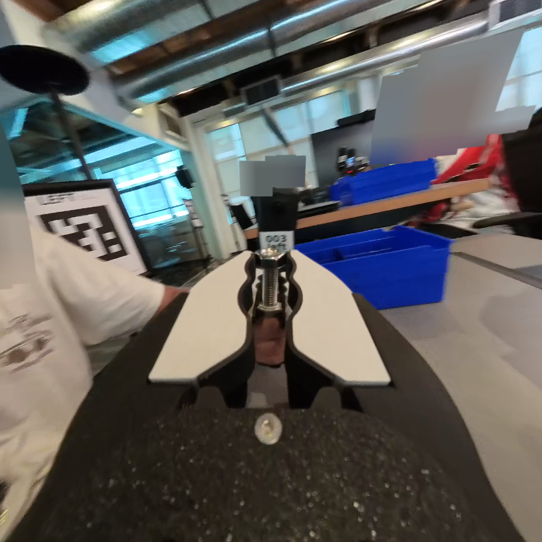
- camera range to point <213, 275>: 4 inches
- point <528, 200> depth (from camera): 41 inches
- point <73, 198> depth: 23 inches
